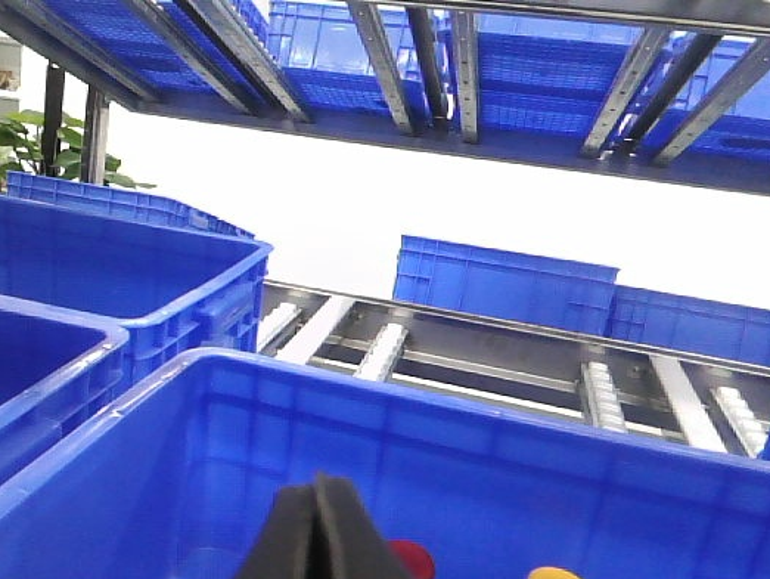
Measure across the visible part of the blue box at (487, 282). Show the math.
True size: about 31.1 cm
Edge pixels: (397, 268), (609, 301)
Size in the image = sqrt((609 - 397)^2 + (301 - 268)^2) = 215 px
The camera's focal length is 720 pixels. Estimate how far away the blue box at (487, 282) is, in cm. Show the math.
Depth = focal length * true size / size in the image = 720 * 31.1 / 215 = 104.1 cm
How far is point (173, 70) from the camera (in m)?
1.354
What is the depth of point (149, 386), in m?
0.422
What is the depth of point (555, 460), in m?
0.430
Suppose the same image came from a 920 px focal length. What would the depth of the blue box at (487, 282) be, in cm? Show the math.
Depth = focal length * true size / size in the image = 920 * 31.1 / 215 = 133.1 cm
